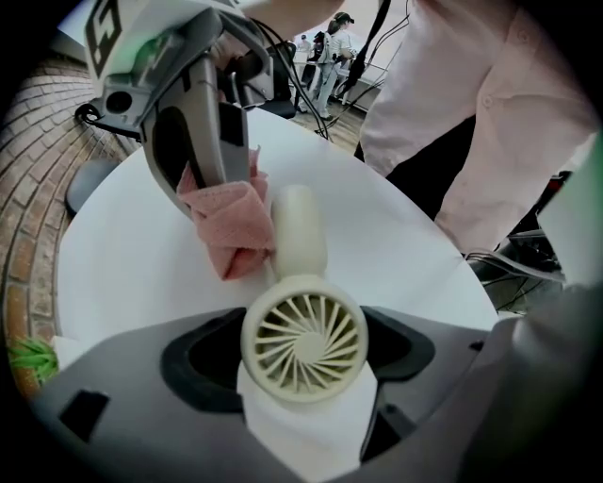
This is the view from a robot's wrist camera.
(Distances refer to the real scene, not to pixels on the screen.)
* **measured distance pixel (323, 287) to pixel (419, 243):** 15 cm.
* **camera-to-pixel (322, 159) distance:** 19 cm.
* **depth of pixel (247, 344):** 7 cm.
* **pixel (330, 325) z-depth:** 8 cm.
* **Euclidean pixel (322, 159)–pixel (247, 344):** 22 cm.
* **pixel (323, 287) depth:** 9 cm.
